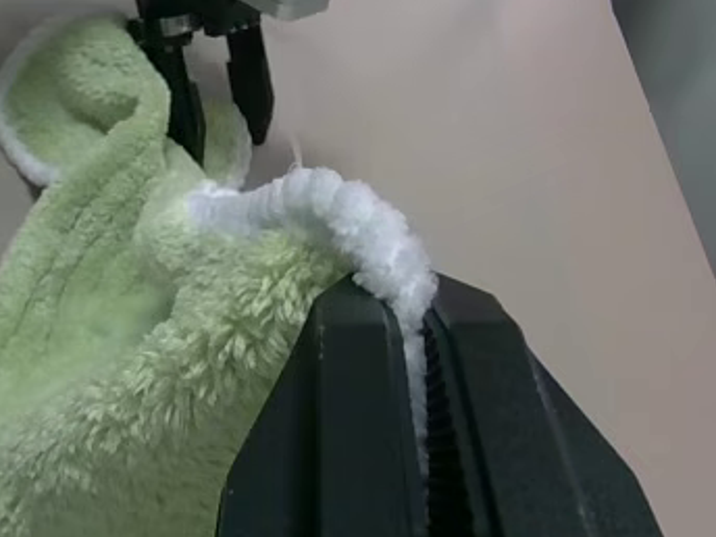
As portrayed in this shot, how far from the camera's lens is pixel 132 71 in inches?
15.09

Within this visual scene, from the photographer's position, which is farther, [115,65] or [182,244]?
[115,65]

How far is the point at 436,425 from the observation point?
7.6 cm

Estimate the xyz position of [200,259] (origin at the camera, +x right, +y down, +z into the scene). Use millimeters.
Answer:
(-20, -1, 106)

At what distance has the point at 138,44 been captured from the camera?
1.324 feet

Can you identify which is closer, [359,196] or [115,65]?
[359,196]

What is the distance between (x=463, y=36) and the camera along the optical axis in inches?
26.68

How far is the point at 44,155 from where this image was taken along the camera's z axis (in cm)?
36.6

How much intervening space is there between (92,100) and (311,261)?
1.036 ft

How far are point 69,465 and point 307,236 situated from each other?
5.1cm

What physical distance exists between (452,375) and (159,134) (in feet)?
1.043

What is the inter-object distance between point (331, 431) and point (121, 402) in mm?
50

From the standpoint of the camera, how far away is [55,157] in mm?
367

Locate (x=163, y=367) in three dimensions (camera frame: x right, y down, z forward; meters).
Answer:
(-0.025, 0.012, 0.103)

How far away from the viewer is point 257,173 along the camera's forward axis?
1.486 ft

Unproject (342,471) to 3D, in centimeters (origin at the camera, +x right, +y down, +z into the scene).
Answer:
(-0.1, 1.6, 6.5)

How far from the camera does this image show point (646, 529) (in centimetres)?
6.6

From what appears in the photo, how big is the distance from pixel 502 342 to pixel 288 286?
0.093 feet

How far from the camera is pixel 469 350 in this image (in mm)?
76
